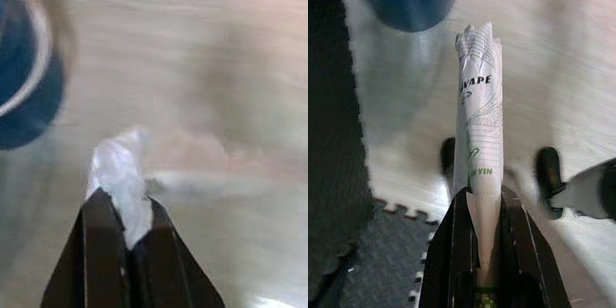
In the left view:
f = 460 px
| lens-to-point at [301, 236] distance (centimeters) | 67.7 |
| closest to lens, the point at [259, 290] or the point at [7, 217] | point at [259, 290] |
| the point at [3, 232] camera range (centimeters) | 79.7 |
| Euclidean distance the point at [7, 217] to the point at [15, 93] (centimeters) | 26.4 |
